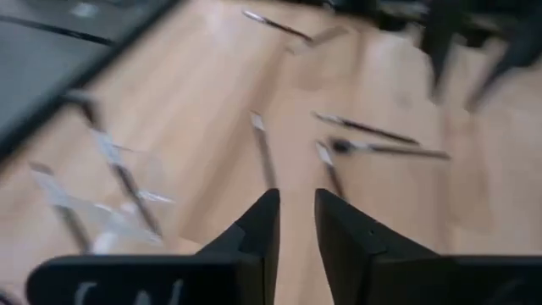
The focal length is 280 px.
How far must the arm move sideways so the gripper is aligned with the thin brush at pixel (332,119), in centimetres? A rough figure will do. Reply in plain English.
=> Lining my fingers up with the thin brush at pixel (332,119) takes a sideways move of 7 cm right.
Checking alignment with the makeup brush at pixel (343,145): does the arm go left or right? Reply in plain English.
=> The lateral correction needed for the makeup brush at pixel (343,145) is to the right.
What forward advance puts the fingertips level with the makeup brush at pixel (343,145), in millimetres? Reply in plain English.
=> Only counting the approach direction, the makeup brush at pixel (343,145) is forward of the fingertip plane by 247 mm.
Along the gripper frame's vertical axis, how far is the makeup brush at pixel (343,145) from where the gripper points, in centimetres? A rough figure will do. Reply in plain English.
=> In the gripper's own frame, the vertical correction needed to align with the makeup brush at pixel (343,145) is 6 cm down.
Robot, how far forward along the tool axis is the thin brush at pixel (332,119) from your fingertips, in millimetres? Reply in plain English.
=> Depth-wise, along the approach, the thin brush at pixel (332,119) lies in front of the fingers by 287 mm.
